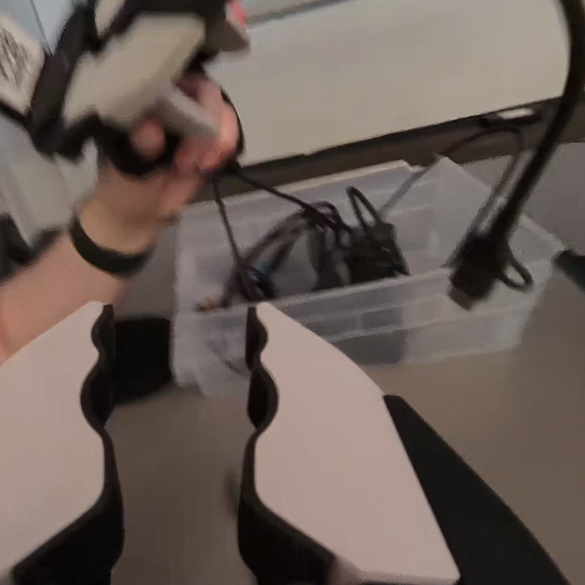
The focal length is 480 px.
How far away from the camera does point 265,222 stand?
554 mm

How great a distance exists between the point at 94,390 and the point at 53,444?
1.7 cm

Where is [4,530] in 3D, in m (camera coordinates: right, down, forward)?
(-0.041, 0.034, 0.058)

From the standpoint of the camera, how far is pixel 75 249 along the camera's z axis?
34.5cm

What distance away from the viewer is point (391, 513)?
73mm

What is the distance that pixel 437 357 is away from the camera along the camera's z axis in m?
0.446

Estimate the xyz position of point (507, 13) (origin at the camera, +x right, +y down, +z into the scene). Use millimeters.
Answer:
(983, -1351, 2830)

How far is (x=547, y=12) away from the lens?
9.399 feet

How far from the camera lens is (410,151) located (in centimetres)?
289.2

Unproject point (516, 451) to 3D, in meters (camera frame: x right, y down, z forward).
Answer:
(0.146, 0.114, 0.368)

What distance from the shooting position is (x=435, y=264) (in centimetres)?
56.8

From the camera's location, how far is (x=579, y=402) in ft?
1.322

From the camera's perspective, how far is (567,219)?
2.046ft
